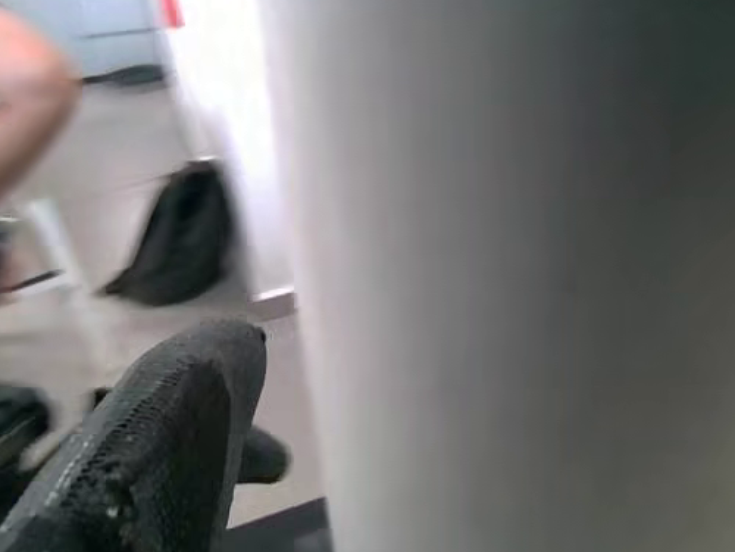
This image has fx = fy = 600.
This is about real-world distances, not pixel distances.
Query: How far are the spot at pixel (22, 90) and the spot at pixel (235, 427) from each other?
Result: roughly 1.10 metres
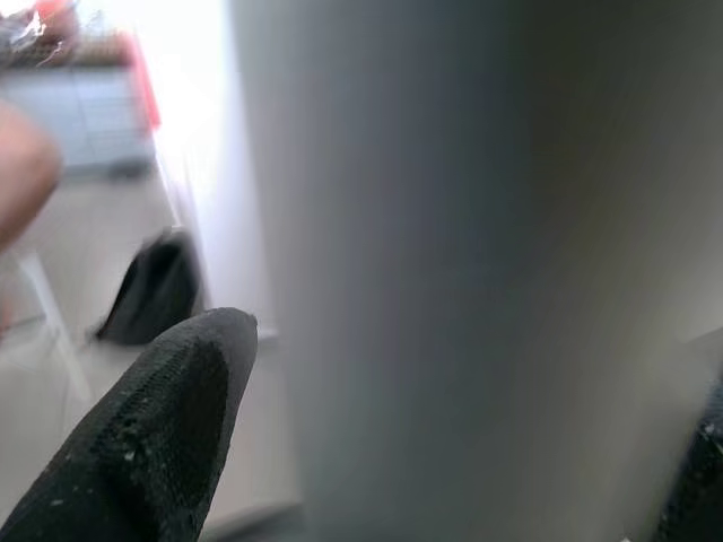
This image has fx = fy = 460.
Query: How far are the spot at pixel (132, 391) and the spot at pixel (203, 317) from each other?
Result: roughly 0.03 metres
